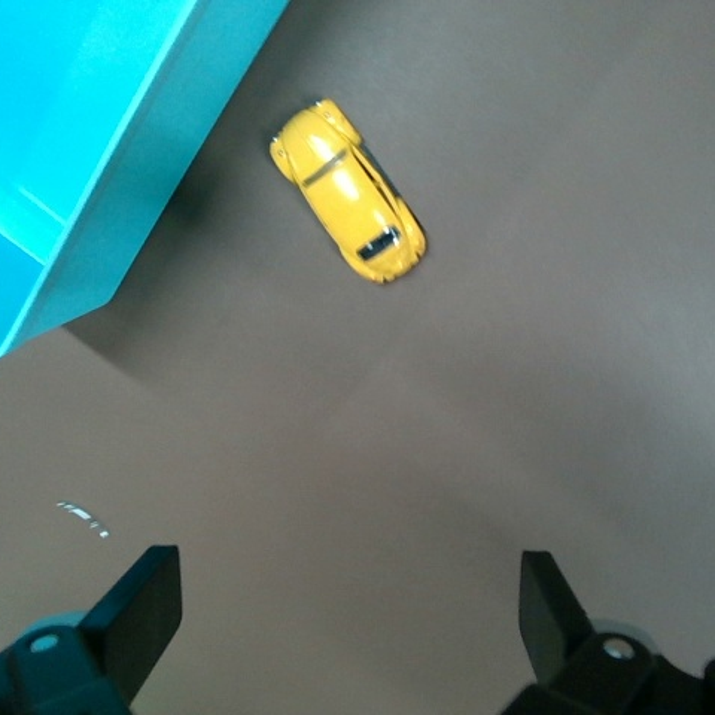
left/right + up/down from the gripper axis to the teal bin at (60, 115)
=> Move 0.190m left and 0.197m up.
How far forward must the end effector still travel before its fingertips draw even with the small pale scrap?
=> About 0.254m.
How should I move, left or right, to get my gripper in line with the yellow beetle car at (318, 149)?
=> From what I can see, left.
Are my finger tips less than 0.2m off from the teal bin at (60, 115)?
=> no
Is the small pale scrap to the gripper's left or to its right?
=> Going by the photo, left.
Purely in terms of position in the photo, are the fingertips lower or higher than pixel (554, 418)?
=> In the photo, the fingertips appear lower than pixel (554, 418).
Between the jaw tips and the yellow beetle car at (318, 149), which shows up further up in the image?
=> The yellow beetle car at (318, 149) is further up in the image.
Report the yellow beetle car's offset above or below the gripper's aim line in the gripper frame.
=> 0.165m up in the tool frame.
